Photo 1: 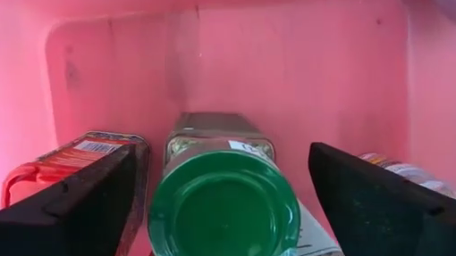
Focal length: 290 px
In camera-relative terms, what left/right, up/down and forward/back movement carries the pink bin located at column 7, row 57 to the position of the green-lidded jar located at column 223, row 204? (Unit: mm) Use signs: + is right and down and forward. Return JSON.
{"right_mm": 112, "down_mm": 54, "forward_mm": -76}

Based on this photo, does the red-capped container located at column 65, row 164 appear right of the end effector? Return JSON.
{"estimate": false}

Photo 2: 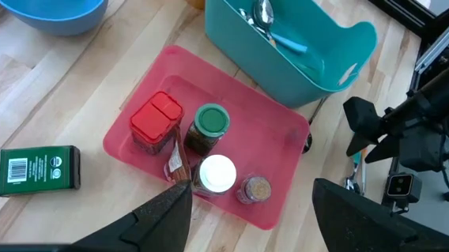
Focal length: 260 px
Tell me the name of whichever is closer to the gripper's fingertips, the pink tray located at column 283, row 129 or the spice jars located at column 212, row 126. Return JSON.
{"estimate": "spice jars"}

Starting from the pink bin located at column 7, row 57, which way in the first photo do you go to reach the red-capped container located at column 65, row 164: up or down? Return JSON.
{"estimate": "down"}

